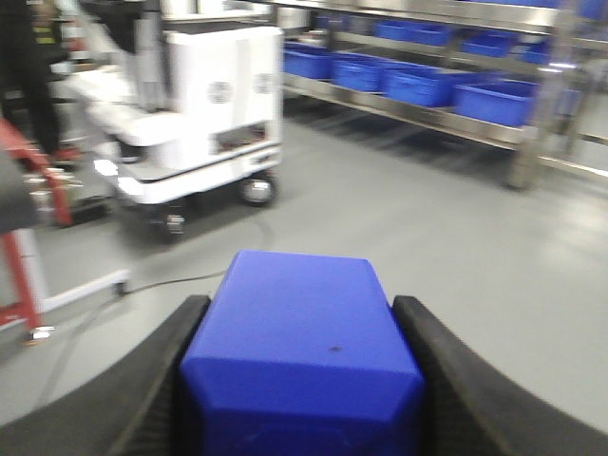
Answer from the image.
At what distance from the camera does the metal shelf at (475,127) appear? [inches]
97.7 in.
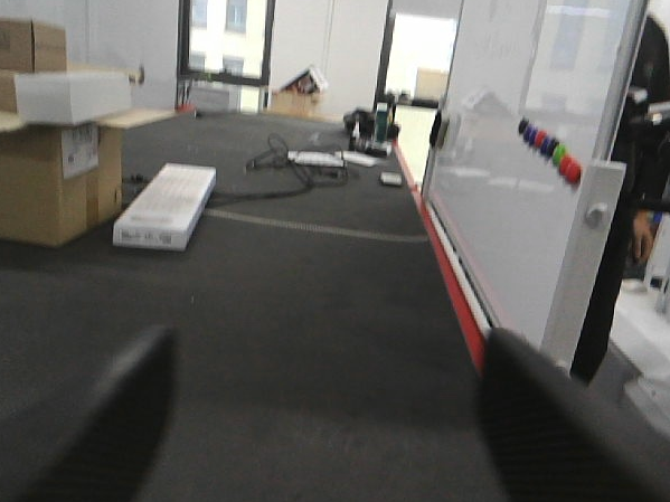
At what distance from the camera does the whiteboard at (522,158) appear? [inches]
34.4 in.
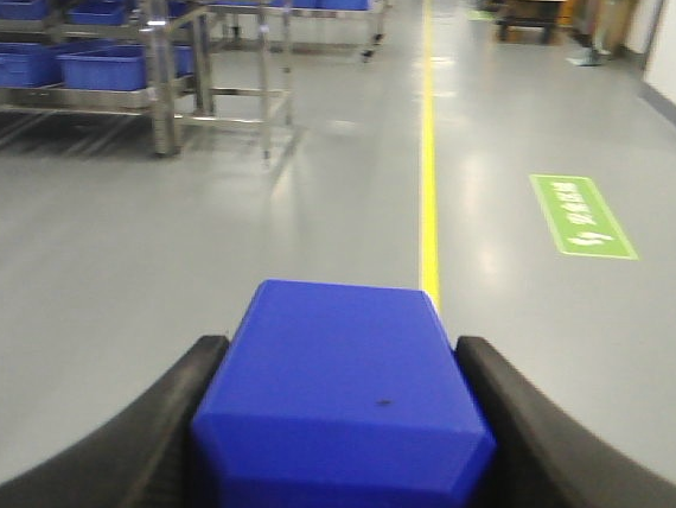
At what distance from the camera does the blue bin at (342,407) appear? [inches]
3.7 in.
